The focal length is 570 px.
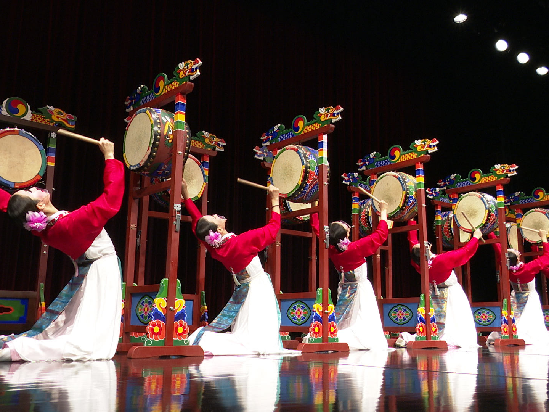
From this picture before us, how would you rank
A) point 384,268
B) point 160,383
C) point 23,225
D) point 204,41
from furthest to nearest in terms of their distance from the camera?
point 384,268 > point 204,41 > point 23,225 > point 160,383

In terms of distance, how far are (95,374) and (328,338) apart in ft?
7.64

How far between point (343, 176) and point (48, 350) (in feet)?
13.0

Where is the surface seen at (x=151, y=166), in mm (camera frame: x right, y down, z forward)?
(-802, -256, 3748)

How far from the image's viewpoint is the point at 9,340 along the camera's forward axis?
3044 mm

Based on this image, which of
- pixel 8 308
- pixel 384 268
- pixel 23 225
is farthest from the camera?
pixel 384 268

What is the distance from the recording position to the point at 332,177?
25.8 ft

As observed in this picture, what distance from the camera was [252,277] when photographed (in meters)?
4.07

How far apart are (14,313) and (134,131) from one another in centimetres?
148

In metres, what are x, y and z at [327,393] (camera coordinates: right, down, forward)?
(0.15, 0.54, 1.65)

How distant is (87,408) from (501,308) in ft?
18.4

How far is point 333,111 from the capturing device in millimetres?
4517

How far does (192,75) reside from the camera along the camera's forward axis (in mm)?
3647

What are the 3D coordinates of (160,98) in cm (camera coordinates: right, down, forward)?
(-79, -74, 395)

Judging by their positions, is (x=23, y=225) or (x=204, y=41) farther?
(x=204, y=41)

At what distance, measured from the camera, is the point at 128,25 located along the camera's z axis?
6150 mm

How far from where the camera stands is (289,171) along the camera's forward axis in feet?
15.5

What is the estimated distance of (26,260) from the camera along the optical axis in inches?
200

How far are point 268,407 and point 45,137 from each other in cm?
487

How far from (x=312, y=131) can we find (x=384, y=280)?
463 centimetres

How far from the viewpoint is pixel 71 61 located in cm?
563

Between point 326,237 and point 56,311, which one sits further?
point 326,237

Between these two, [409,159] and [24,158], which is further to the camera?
[409,159]
